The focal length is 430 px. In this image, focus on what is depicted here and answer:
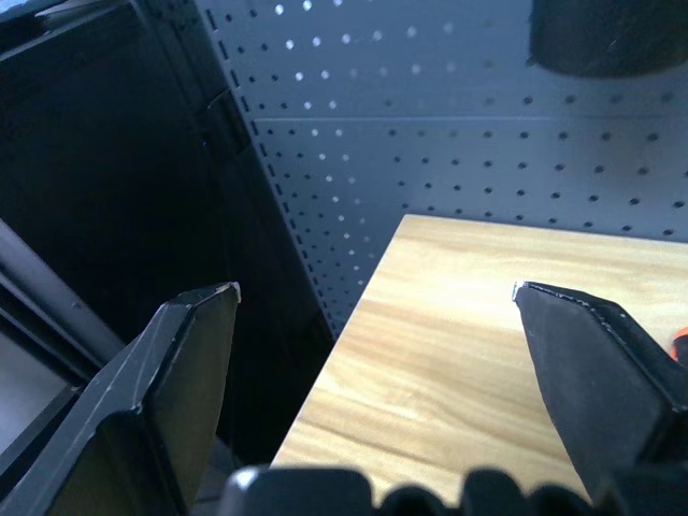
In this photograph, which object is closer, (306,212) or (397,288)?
(397,288)

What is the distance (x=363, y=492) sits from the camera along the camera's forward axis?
4.8cm

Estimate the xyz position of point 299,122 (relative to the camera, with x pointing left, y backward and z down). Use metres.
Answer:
(0.046, -0.434, -0.141)

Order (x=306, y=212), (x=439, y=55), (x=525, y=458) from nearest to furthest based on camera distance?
(x=525, y=458)
(x=439, y=55)
(x=306, y=212)

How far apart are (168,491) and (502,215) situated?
0.388 meters

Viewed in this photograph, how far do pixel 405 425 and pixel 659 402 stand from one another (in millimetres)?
225

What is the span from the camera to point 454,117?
35.1 cm

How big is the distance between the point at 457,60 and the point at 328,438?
0.934ft

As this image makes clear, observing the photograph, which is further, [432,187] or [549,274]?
[432,187]

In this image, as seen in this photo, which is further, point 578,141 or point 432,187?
point 432,187

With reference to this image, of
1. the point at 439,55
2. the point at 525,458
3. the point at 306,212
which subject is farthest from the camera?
the point at 306,212

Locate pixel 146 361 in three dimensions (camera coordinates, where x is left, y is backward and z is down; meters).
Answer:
(0.031, -0.067, 0.016)

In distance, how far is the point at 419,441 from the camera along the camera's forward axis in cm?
25.9

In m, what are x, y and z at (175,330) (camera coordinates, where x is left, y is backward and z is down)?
(0.029, -0.072, 0.012)

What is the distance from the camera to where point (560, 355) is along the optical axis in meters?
0.085

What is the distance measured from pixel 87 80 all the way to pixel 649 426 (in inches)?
17.32

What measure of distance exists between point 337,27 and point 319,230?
0.883ft

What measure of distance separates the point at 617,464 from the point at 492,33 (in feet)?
0.972

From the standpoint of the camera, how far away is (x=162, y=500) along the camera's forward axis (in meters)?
0.065

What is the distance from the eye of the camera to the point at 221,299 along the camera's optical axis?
9.2 centimetres

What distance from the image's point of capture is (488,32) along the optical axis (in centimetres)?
28.9

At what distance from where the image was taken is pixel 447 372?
0.942 feet

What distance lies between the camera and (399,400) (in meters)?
0.282
